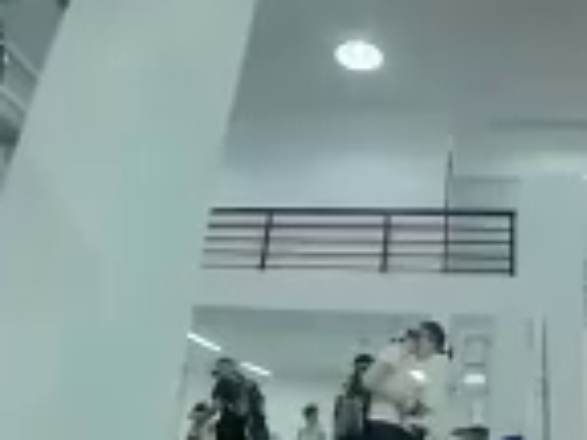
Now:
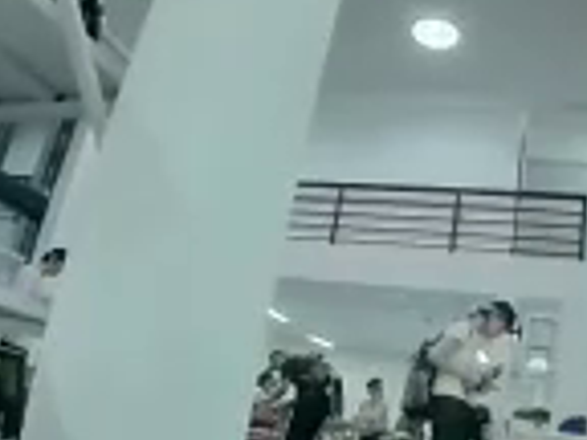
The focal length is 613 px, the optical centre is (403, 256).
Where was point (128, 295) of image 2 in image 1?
[37, 346]
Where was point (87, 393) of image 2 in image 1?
out of view
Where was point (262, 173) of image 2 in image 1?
[169, 220]
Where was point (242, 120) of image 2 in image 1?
[145, 167]
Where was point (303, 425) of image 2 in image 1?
out of view
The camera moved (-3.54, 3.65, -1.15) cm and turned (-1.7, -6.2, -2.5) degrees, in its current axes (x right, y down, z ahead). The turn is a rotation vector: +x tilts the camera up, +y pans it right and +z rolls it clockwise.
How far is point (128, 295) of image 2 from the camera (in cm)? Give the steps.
Same point in image 1: (37, 346)
Lens distortion: too large to triangulate
Depth by eye ≈ 79.9 cm
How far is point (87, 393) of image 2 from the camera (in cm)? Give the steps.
Same point in image 1: out of view, so can't triangulate
Depth by eye ≈ 76.3 cm
